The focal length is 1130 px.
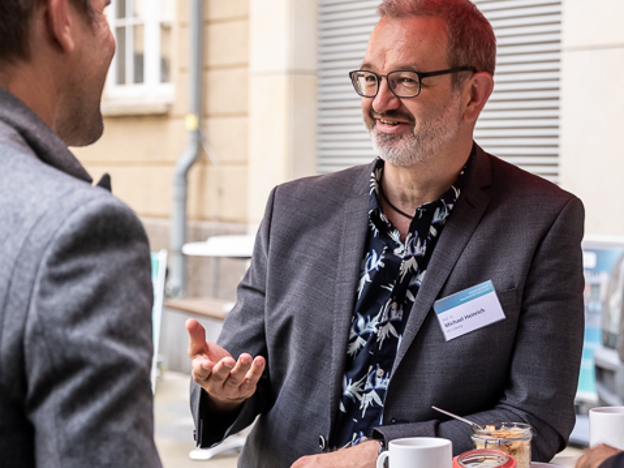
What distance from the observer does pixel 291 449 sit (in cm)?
219

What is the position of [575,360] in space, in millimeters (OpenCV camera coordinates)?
(508, 244, 2171)

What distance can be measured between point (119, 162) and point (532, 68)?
4309mm

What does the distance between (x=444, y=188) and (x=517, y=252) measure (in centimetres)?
23

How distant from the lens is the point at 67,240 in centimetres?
111

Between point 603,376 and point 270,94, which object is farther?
point 270,94

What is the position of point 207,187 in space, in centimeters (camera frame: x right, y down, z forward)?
(-85, -38, 925)

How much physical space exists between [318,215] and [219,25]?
7127 mm

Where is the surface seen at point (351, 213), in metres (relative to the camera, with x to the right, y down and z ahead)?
(0.08, -0.04, 2.31)

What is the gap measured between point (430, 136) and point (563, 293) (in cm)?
41

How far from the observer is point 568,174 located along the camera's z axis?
6331 millimetres

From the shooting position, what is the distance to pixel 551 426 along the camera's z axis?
2117 millimetres

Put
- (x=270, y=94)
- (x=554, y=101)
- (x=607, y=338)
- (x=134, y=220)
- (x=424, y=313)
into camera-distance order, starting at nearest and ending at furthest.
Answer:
1. (x=134, y=220)
2. (x=424, y=313)
3. (x=607, y=338)
4. (x=554, y=101)
5. (x=270, y=94)

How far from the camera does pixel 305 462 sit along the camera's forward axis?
1978 millimetres

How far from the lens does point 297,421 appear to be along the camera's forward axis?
2184mm

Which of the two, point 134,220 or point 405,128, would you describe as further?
point 405,128

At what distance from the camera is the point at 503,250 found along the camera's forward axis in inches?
86.4

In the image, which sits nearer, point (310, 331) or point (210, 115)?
point (310, 331)

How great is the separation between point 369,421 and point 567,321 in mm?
428

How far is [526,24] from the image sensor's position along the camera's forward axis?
6970 mm

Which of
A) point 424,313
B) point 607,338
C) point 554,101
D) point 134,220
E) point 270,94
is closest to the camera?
point 134,220

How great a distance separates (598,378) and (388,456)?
3.91m

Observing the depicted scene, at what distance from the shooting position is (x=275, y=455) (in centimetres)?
222
